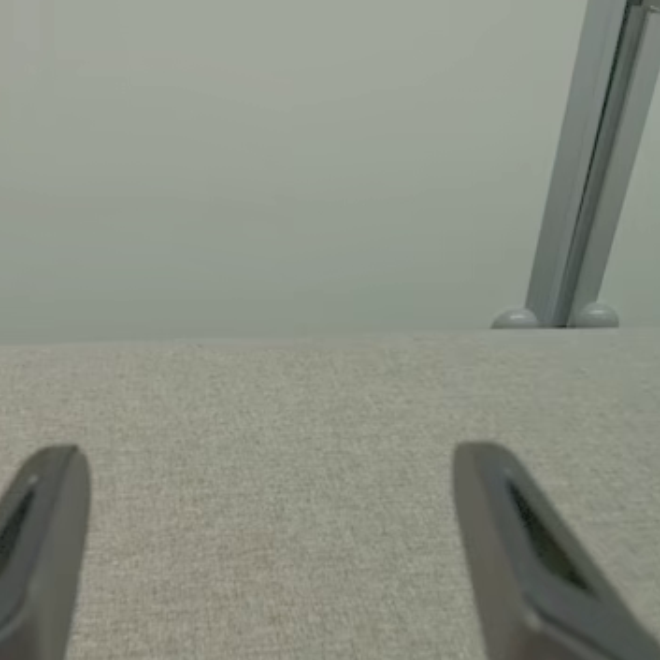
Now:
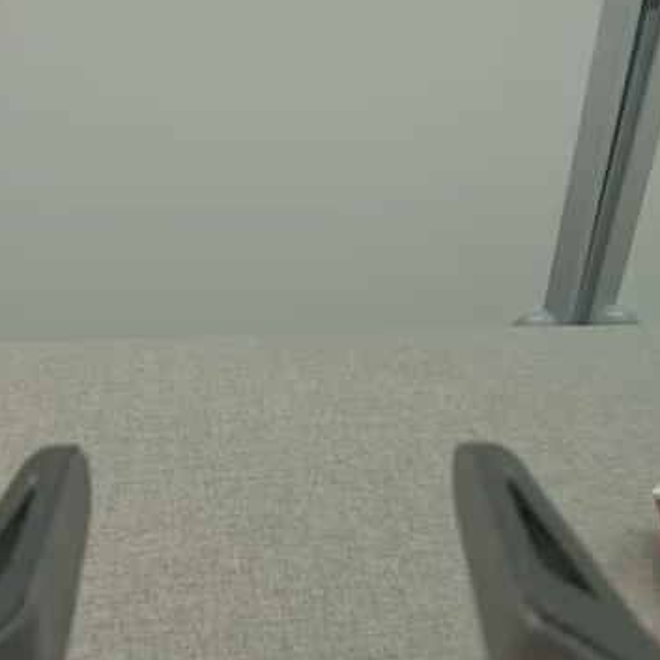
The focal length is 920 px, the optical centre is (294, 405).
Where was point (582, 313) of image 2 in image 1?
[562, 311]
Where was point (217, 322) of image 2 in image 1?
[195, 319]
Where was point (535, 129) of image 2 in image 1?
[519, 126]
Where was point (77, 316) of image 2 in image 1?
[51, 313]
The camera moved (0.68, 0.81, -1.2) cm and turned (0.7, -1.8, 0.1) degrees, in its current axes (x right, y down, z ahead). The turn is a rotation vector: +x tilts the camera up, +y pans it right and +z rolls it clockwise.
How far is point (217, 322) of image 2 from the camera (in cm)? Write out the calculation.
Match in image 1: (195, 319)
Lens distortion: small
Corrected for the turn = (195, 319) rotated by (-0.7, 1.8, -0.1) degrees = (224, 331)
Parallax in y = 331 - 322 = 9 px, too small to triangulate
Depth ≈ 72.3 cm
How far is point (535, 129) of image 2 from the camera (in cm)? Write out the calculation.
Match in image 1: (519, 126)
Lens distortion: small
Corrected for the turn = (519, 126) rotated by (-0.7, 1.8, -0.1) degrees = (549, 136)
Parallax in x = 549 - 535 = 14 px
Pixels from centre = 549 - 294 = 255 px
Depth = (focal length · move right - pixels from centre · move ahead) / parallax = (920 · 0.68 - 255 · (-1.2)) / 14 = (625.6 - (-306)) / 14 = 931.6 / 14 = 66.5 cm
